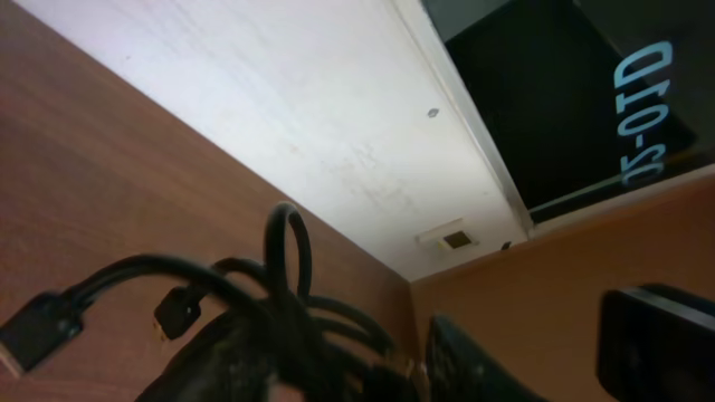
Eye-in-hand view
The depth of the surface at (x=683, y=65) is 618 mm.
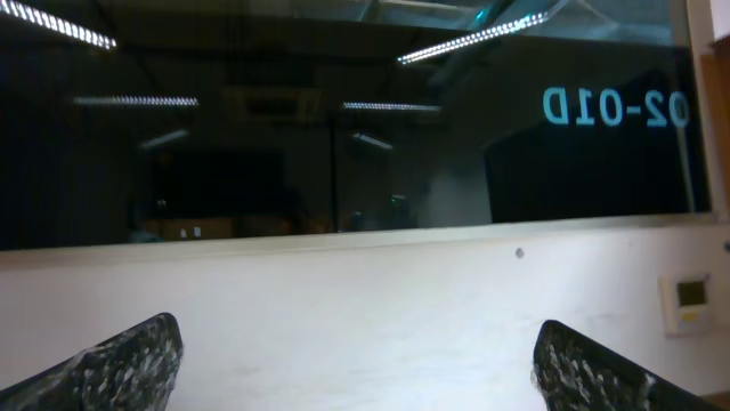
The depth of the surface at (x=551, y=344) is 90 mm.
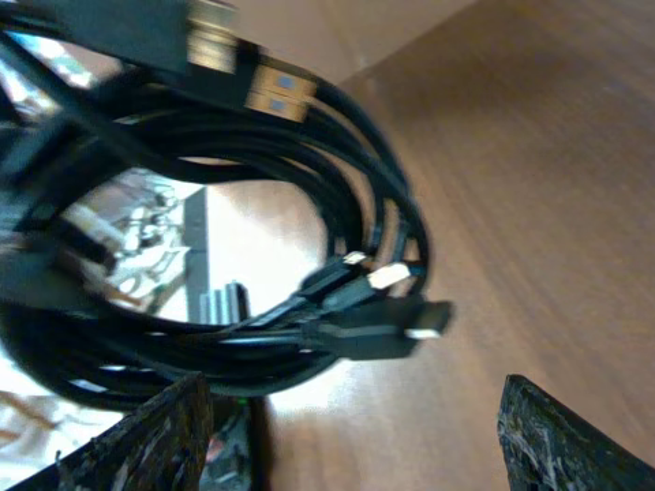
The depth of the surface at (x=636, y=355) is 374 mm.
